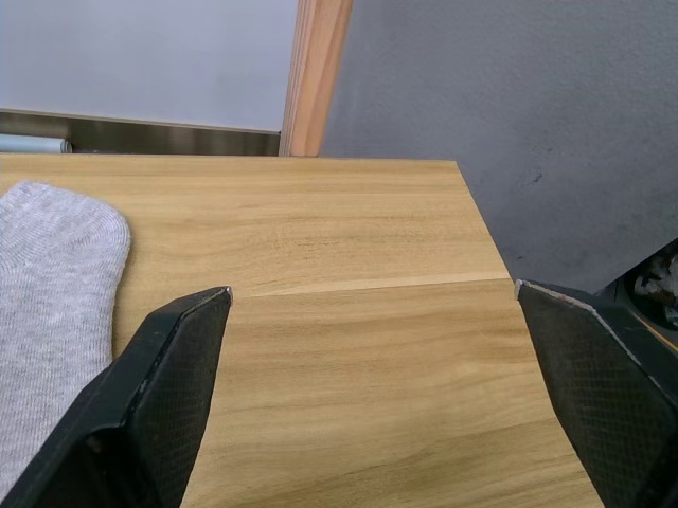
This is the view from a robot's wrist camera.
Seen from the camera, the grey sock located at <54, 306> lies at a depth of 18.9 centimeters.
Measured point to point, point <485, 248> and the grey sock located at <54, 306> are 23.5 centimeters apart.
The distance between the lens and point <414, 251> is 24.5 centimeters.
